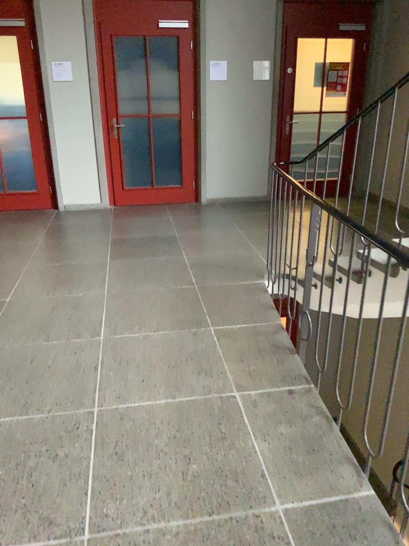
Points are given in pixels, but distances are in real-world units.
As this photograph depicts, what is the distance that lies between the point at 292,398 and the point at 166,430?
0.64m

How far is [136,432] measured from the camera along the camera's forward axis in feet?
6.61

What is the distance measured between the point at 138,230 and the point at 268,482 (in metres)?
3.48

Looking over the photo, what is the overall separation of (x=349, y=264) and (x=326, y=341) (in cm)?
42

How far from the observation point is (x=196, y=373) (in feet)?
8.02

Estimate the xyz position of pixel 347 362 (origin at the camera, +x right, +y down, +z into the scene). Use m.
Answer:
(0.61, 0.40, 1.92)

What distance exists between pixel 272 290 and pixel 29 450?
190cm

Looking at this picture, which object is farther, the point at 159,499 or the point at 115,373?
the point at 115,373

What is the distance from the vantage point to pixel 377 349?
1673mm

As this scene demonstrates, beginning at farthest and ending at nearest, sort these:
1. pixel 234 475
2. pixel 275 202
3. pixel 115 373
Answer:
pixel 275 202
pixel 115 373
pixel 234 475

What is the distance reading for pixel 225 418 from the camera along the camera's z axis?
211 cm

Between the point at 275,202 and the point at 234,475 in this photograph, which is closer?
the point at 234,475

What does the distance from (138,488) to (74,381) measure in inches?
31.4

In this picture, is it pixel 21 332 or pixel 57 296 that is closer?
pixel 21 332

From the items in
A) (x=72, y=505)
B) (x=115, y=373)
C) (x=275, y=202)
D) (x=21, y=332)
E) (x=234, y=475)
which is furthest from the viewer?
(x=275, y=202)

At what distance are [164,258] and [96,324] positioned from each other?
1276 millimetres

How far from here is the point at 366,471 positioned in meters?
1.78

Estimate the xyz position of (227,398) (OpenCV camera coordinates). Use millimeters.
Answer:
(120, 651, 2238)

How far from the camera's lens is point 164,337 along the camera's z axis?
279 cm

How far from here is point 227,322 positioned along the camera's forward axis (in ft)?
9.74

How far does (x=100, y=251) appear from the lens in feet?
13.9

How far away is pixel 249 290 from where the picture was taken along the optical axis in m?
3.44

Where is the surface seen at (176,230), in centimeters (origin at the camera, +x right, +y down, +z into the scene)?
(-29, -40, 489)
